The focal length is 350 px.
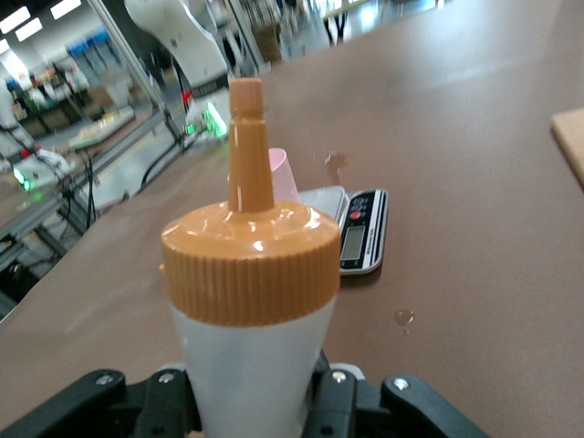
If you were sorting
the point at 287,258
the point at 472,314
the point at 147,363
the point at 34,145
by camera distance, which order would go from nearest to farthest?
the point at 287,258
the point at 472,314
the point at 147,363
the point at 34,145

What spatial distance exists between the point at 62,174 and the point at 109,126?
0.447 metres

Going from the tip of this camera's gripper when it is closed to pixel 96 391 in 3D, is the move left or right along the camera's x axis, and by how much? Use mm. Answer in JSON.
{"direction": "left", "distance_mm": 45}

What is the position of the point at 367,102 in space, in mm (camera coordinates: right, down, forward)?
(162, -261, 781)

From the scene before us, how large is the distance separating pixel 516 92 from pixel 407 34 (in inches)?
26.35

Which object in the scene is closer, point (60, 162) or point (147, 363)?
point (147, 363)

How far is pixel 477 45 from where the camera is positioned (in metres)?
0.809

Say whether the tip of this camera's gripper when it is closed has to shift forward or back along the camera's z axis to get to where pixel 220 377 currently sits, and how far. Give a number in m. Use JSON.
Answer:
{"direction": "back", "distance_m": 0.075}

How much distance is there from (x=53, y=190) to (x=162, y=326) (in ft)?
3.952

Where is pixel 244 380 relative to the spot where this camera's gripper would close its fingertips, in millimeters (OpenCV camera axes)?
(-2, -20, -77)

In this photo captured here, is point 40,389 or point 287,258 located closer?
point 287,258

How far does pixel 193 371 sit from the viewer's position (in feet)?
0.315

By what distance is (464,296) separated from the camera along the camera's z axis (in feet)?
1.051

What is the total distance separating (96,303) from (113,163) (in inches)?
50.07

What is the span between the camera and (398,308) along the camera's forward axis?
1.102 feet

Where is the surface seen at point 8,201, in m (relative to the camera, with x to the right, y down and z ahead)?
(-1.209, -0.082, 1.481)

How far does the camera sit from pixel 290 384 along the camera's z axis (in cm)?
9.3

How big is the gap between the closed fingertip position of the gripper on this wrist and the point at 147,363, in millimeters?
305

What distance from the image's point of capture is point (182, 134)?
1.009 m

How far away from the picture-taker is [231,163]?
3.74 inches

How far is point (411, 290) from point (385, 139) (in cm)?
34.3

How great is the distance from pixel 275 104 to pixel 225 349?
1.037 m

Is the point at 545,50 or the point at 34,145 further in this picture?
the point at 34,145

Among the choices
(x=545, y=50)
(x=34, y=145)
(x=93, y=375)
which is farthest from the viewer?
(x=34, y=145)

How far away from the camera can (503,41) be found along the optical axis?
764 millimetres

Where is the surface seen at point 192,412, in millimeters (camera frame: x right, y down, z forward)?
(-27, 51, 93)

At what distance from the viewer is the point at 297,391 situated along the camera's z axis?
0.097 metres
